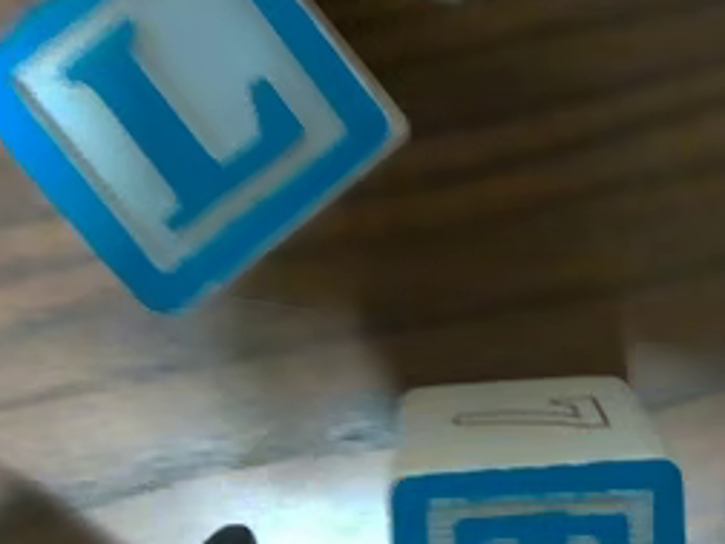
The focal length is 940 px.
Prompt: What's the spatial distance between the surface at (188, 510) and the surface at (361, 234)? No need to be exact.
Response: 2 inches or so.

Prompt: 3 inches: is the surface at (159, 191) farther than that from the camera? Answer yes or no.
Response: Yes

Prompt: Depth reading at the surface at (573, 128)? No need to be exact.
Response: It's 5 inches away.

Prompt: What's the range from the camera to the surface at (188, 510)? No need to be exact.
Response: About 5 inches.

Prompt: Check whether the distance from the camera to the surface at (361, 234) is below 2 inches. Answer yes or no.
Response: No

